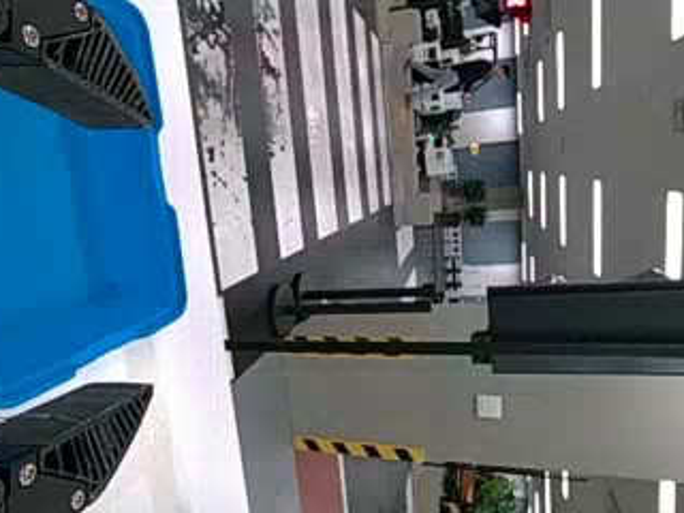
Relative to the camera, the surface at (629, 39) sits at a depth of 4.63 metres.
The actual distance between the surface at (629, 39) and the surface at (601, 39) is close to 0.92 metres.
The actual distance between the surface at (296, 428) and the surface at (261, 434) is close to 0.41 metres.
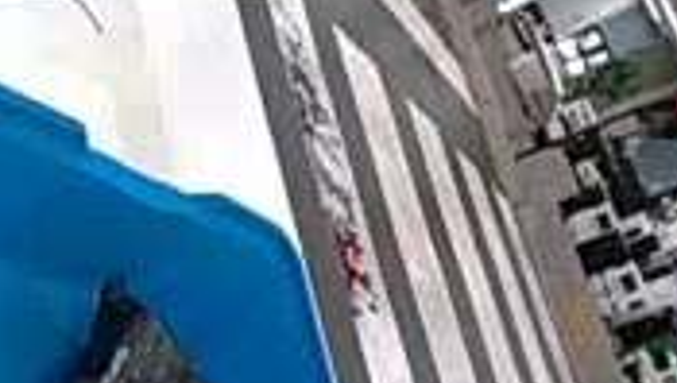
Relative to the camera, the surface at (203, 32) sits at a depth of 0.67 metres.
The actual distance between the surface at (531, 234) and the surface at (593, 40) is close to 2.10 metres.
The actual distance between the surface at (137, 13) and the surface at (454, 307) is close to 3.50 metres.
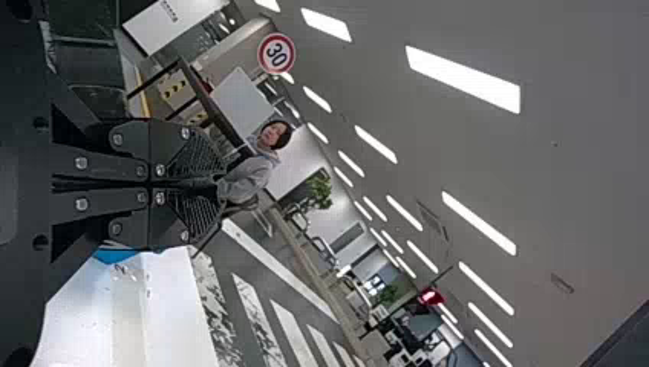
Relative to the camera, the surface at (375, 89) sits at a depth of 4.45 metres.
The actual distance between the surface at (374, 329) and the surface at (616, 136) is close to 5.92 metres.
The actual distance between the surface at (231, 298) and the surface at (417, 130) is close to 2.91 metres.
